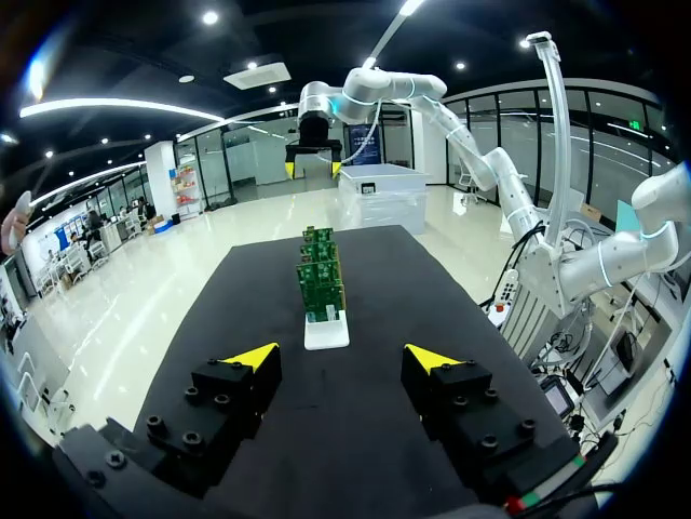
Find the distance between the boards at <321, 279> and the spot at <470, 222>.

Around 362.9 cm.

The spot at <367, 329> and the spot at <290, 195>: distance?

Around 552.7 cm.

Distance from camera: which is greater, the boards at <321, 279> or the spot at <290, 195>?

The spot at <290, 195>.

